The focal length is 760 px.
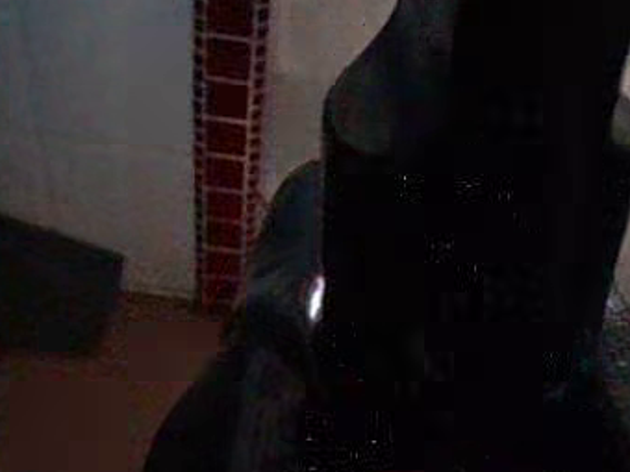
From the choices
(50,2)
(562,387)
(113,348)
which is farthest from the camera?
(113,348)

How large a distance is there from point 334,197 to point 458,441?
24 millimetres

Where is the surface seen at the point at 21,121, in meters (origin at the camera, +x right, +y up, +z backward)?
(-0.321, 0.126, -0.852)

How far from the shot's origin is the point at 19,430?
2.850 feet

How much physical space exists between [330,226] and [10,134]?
0.88 meters

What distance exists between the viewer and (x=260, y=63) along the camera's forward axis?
0.75m

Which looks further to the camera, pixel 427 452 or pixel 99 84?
pixel 99 84

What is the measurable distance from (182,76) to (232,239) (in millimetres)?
217

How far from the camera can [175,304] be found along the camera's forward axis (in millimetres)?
1020

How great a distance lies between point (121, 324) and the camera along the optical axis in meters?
0.98

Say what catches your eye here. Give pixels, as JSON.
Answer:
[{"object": "black grip", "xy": [495, 158]}]

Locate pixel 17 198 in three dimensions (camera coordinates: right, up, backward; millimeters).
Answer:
(-354, 44, -929)

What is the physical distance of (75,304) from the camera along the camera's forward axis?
0.94 m

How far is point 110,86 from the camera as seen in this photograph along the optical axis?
80.3 centimetres

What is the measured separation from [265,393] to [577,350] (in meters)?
0.03

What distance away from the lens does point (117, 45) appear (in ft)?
2.52

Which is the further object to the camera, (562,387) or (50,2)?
(50,2)

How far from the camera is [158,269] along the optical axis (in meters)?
0.99
